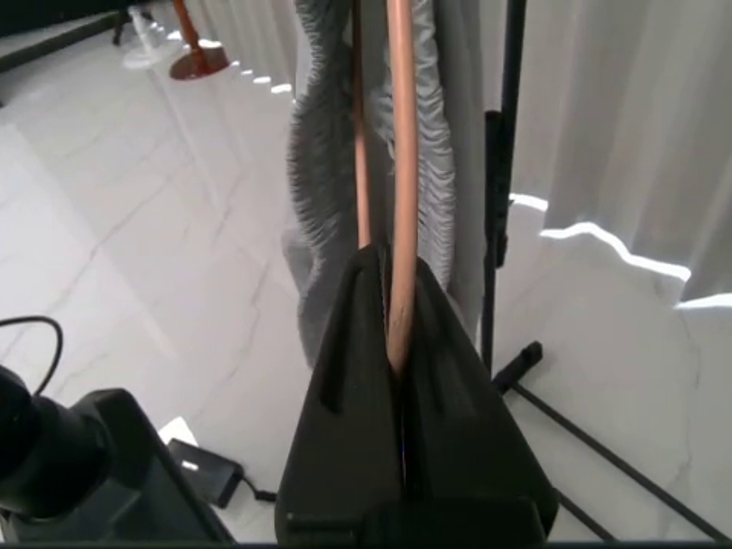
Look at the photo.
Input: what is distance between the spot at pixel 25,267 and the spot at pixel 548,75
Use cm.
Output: 197 centimeters
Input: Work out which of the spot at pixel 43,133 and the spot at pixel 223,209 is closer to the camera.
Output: the spot at pixel 223,209
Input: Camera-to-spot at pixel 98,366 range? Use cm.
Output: 145 centimeters
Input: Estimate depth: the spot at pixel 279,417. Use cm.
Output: 124 centimeters
